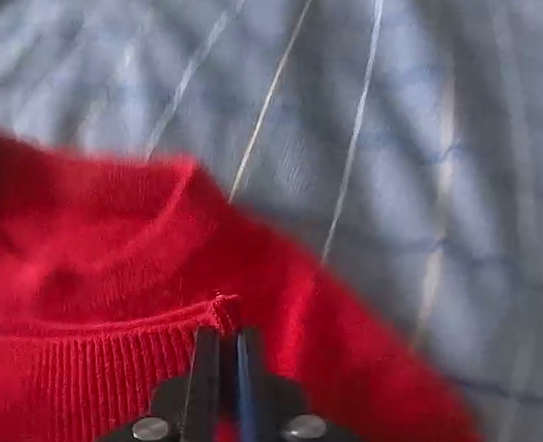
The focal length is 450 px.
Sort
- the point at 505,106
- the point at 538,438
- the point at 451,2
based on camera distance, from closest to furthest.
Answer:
the point at 538,438, the point at 505,106, the point at 451,2

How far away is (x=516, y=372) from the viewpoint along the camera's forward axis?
0.515ft

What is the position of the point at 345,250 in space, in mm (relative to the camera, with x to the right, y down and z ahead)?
(31, 12, 186)

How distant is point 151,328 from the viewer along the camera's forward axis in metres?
0.157

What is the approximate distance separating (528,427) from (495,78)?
0.187 meters

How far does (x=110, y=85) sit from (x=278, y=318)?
169mm

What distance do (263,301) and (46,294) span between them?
0.298 ft

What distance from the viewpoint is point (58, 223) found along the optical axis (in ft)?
0.624

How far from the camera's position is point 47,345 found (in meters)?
0.153

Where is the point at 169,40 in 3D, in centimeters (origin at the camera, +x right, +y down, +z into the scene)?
(-6.2, -11.3, 25.9)

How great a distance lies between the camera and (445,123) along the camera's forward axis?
0.211m

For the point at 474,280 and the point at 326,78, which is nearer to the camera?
the point at 474,280

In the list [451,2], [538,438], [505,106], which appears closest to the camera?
[538,438]

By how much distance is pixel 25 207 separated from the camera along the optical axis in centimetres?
19.4

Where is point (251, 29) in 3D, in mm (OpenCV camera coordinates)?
(-10, -118, 260)

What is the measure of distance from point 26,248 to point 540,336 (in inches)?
9.10

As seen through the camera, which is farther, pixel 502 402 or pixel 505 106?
pixel 505 106

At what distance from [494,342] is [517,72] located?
0.548ft

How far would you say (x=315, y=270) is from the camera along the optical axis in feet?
0.573

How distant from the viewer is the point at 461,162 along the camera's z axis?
7.86 inches

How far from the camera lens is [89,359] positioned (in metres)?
0.150

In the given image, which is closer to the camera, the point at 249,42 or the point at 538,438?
the point at 538,438

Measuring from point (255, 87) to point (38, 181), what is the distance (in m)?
0.122
